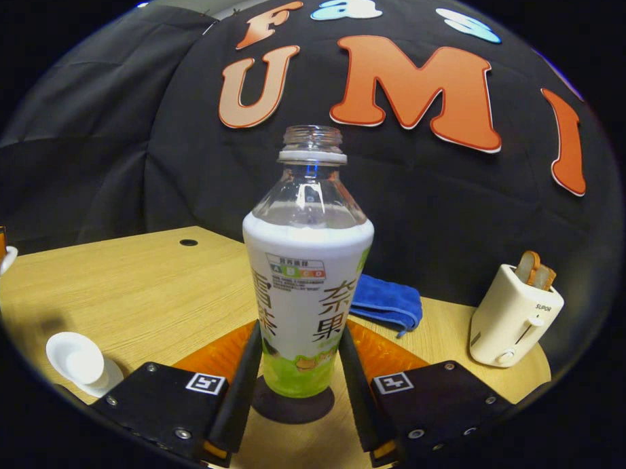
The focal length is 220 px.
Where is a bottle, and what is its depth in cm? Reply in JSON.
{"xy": [307, 227], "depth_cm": 7.6}
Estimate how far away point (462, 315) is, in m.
0.324
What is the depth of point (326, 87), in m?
0.369
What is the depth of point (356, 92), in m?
0.341
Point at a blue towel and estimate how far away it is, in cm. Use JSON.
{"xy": [385, 301], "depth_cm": 31.1}
